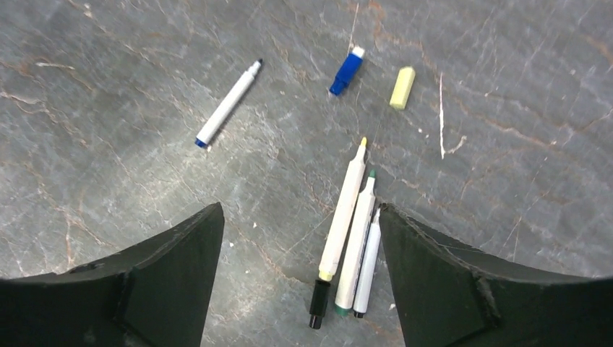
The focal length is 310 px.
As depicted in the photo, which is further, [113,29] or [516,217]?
[113,29]

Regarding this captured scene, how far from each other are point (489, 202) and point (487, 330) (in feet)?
0.69

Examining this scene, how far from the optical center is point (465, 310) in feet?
0.22

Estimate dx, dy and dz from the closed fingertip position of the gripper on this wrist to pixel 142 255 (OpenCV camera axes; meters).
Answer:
(-0.043, 0.006, -0.064)

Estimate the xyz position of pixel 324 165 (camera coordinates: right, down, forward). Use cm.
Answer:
(1.6, -0.7, 24.9)

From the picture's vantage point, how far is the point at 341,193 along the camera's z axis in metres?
0.24

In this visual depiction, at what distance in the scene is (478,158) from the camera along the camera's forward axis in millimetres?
243

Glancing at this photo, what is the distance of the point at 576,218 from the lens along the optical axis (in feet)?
0.78

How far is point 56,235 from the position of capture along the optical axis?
25.5cm

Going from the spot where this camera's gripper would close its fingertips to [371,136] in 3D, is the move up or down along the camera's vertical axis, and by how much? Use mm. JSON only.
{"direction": "up", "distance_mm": 47}

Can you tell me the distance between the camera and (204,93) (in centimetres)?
25.8

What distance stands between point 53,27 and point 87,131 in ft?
0.33

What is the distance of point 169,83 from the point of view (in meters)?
0.26

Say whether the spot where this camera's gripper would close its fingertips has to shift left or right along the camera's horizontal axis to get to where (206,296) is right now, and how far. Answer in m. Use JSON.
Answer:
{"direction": "left", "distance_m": 0.035}

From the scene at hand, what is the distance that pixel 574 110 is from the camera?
0.24 meters

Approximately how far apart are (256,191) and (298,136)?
55 millimetres

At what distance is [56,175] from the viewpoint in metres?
0.26

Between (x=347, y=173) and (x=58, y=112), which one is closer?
(x=347, y=173)

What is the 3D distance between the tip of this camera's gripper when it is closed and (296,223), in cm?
10.0

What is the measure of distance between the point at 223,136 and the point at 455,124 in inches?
7.32

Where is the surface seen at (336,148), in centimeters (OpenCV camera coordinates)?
(2.5, -2.1, 24.9)

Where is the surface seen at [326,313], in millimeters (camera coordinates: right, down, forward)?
(17, 107, 240)

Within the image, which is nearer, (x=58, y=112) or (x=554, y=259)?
(x=554, y=259)

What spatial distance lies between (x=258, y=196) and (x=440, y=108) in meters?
0.16

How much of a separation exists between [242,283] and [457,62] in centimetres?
24.6
